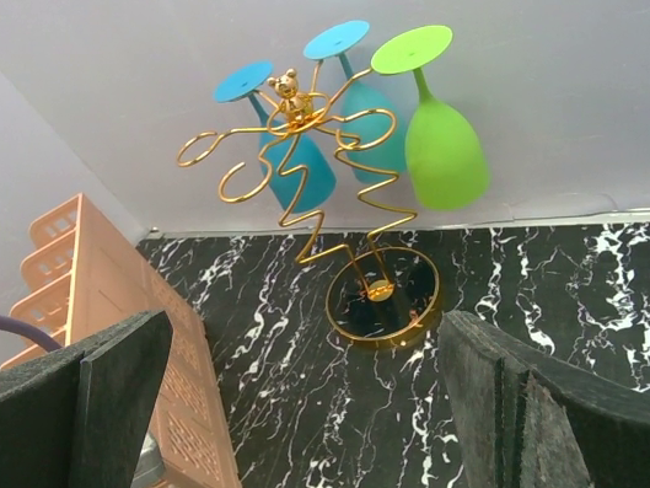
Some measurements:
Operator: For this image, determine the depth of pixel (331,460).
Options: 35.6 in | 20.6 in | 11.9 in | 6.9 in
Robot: 20.6 in
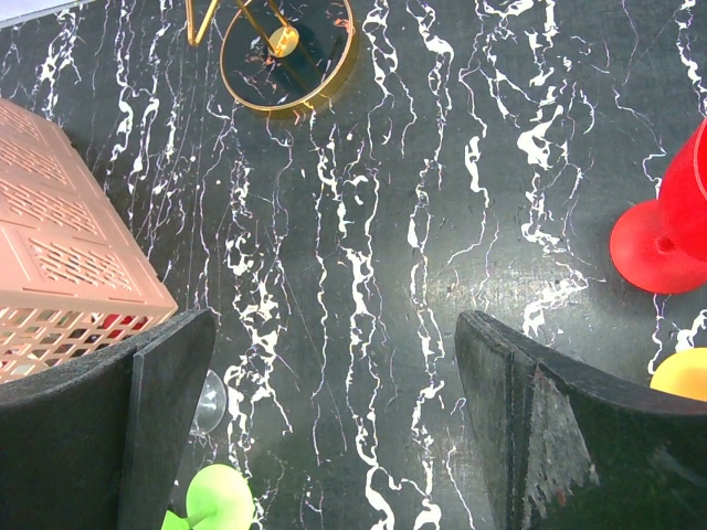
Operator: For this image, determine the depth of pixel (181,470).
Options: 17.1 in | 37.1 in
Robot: 17.1 in
